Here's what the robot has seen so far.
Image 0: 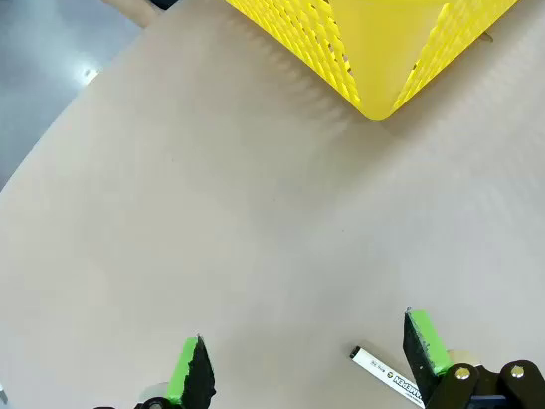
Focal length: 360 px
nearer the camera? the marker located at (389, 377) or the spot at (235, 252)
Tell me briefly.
the marker located at (389, 377)
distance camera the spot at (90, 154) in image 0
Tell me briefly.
Estimated at 298 millimetres.
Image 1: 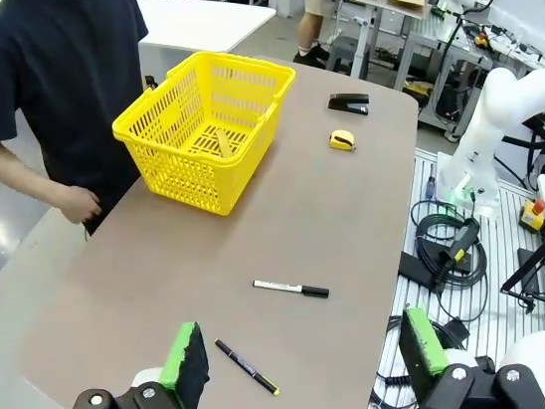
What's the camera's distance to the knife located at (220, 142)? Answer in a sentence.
It's roughly 852 millimetres from the lens.
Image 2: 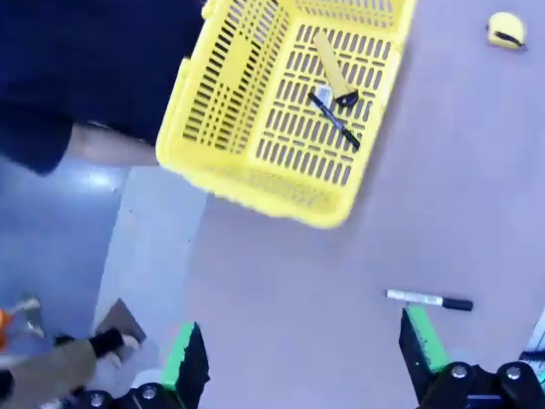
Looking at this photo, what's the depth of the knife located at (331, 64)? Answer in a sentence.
The depth is 536 millimetres.
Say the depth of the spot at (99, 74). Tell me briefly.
505 millimetres from the camera.
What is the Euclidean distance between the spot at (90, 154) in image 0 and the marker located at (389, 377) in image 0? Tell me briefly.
Somewhere around 304 millimetres.
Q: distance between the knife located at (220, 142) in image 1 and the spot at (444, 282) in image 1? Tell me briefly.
Roughly 639 millimetres.
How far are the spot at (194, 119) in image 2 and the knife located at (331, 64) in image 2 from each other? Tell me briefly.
233 millimetres
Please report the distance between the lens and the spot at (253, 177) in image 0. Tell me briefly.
Somewhere near 260 millimetres.
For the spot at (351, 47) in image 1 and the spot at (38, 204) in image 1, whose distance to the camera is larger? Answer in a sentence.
That's the spot at (351, 47) in image 1.
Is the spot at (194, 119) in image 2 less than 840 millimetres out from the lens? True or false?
true
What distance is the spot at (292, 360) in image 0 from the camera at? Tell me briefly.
Around 231 millimetres.
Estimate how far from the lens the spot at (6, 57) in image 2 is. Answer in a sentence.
It's about 359 millimetres away.
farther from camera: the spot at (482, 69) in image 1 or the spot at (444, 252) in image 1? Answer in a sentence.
The farther one is the spot at (482, 69) in image 1.
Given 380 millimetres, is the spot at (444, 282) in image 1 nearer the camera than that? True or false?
false
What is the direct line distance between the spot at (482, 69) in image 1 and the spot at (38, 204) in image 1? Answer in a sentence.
The distance is about 3061 millimetres.
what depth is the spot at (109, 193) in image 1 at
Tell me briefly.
918 millimetres.
